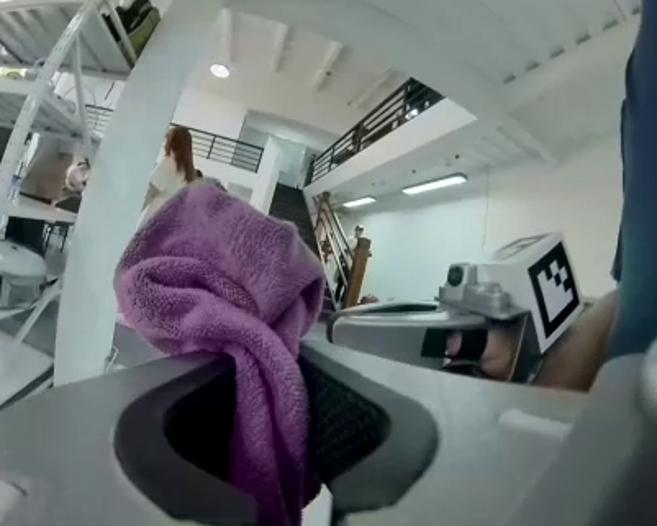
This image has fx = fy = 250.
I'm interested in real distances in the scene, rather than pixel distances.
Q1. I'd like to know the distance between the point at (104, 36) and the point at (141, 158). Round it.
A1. It comes to 63 cm.

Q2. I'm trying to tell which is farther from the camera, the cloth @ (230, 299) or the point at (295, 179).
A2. The point at (295, 179) is the farther one.

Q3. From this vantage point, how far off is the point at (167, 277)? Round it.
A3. 8 cm, roughly.

